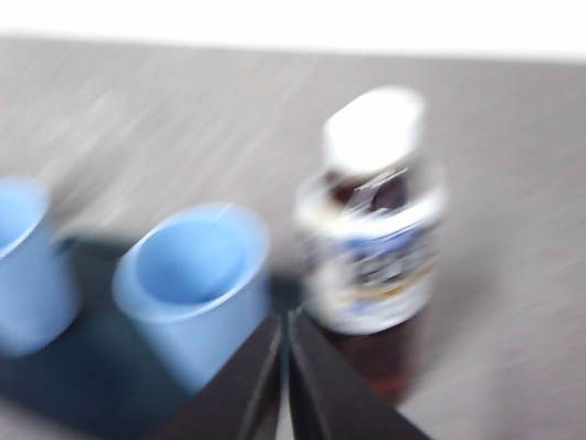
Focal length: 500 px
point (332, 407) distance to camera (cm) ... 8
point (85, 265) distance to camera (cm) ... 44
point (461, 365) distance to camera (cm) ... 35
